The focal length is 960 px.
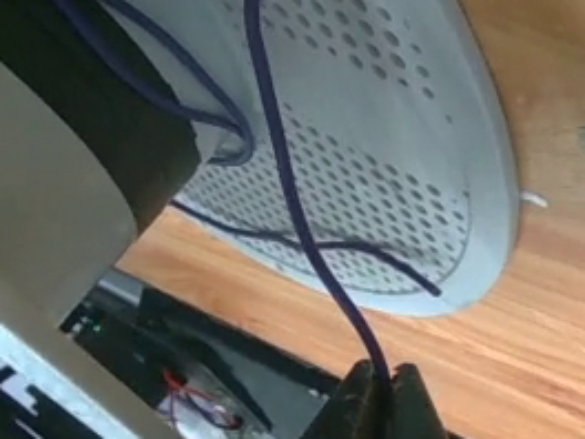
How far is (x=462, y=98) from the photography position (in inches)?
5.35

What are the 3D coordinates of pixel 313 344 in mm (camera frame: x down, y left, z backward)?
(43, -8, -331)

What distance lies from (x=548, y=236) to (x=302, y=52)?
0.05 metres

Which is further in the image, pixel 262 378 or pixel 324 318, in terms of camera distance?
pixel 262 378

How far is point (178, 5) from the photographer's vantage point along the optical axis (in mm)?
170

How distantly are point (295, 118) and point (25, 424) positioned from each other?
15.75 inches

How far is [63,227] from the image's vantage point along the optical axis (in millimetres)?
161

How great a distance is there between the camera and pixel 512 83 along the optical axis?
0.13 m

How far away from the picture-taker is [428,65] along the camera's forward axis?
0.445 feet

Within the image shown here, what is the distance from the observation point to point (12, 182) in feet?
0.51

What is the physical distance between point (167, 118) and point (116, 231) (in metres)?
0.02

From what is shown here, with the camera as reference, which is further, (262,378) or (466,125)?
(262,378)

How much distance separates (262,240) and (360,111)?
100 mm

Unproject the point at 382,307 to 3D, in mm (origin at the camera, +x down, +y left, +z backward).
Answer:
(22, -23, -235)

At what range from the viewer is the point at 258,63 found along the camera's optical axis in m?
0.16

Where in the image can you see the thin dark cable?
(253, 16)

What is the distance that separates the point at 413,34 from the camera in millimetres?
132

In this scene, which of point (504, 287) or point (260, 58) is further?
point (504, 287)
